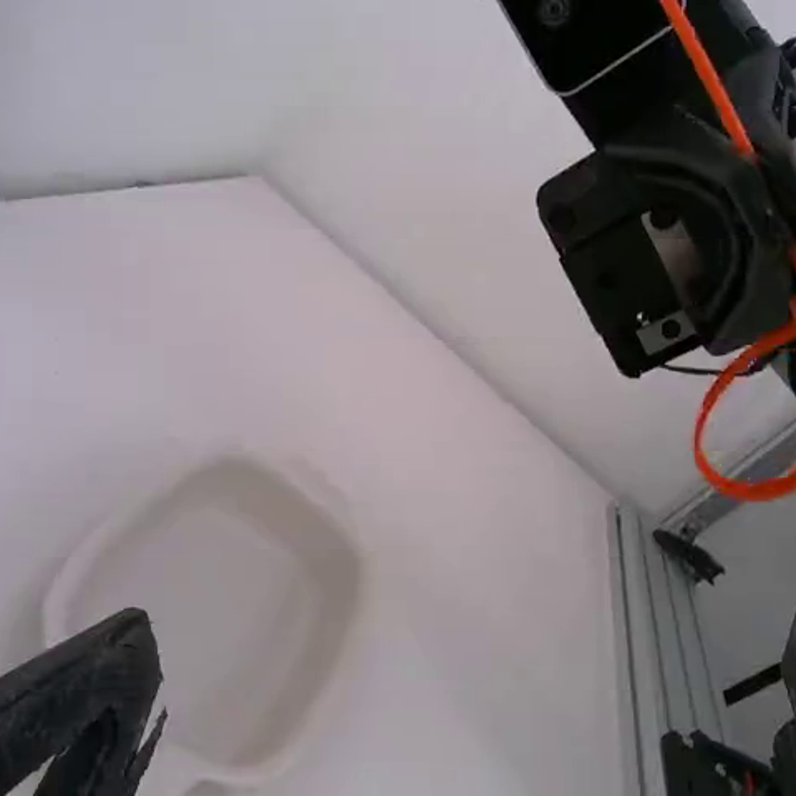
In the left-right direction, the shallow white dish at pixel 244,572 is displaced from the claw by six inches left.
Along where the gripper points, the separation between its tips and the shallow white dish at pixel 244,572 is ten inches.
